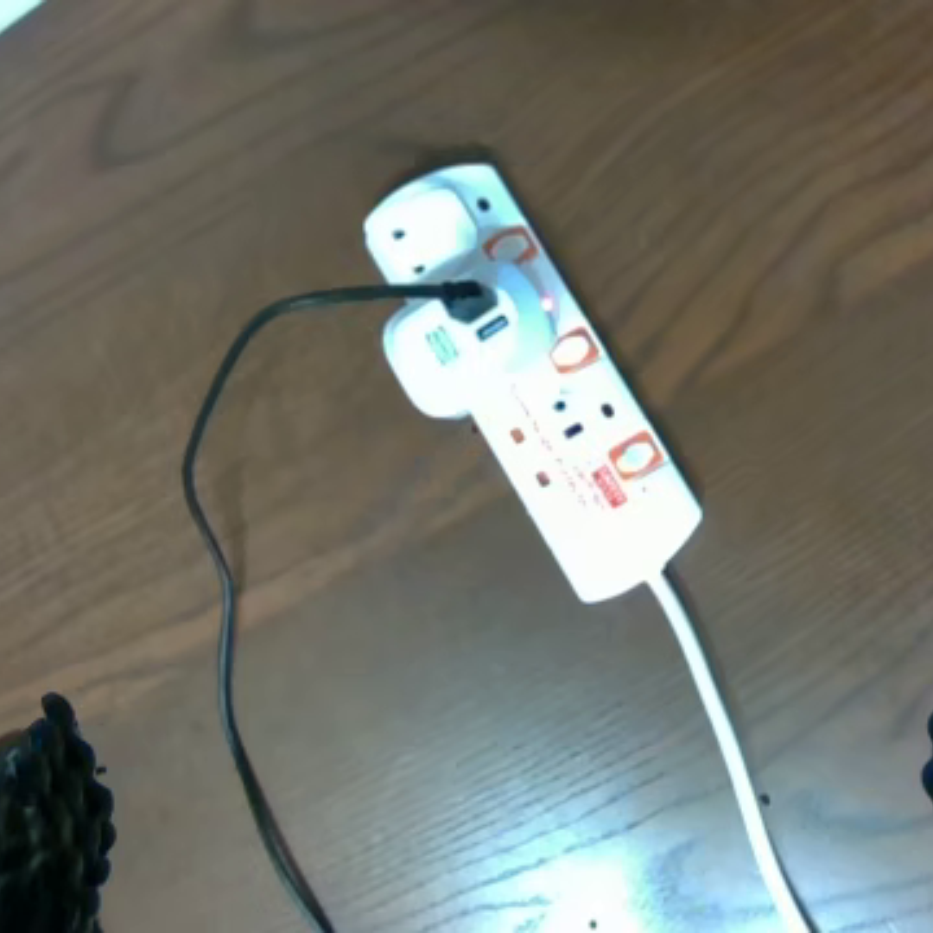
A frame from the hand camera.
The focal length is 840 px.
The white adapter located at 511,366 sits 34.7 cm from the camera.
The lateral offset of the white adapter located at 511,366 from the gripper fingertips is 0.7 cm right.
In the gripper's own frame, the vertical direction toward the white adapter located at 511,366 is down.
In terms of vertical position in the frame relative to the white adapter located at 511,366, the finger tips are further down.
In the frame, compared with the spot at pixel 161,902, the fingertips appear higher.
